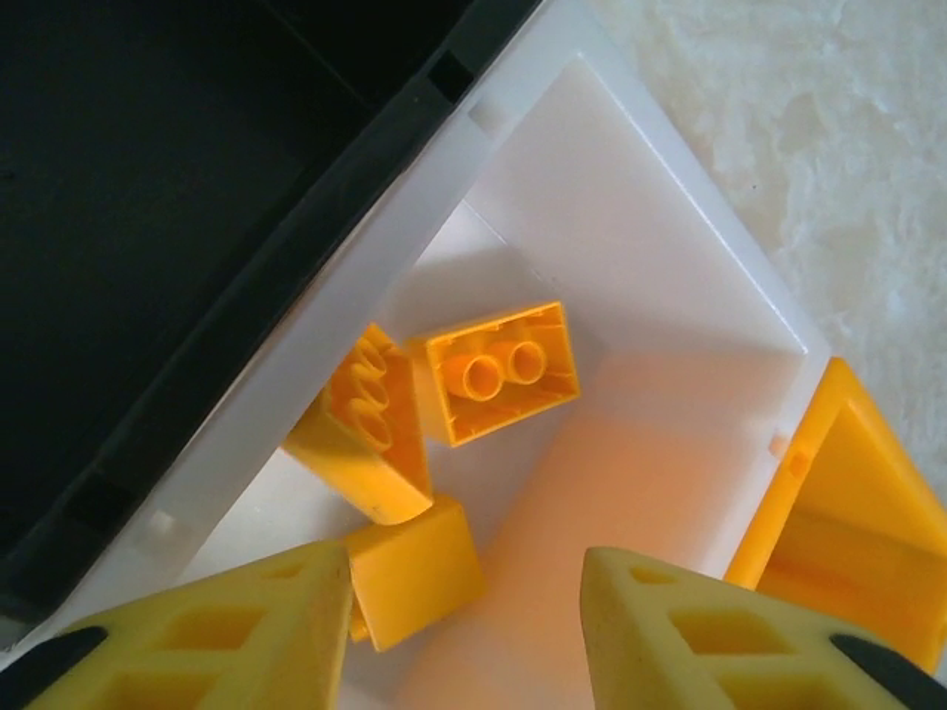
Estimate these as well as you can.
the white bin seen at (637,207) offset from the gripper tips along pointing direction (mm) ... 83
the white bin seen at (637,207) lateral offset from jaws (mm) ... right by 43
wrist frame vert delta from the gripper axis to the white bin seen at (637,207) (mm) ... up by 41
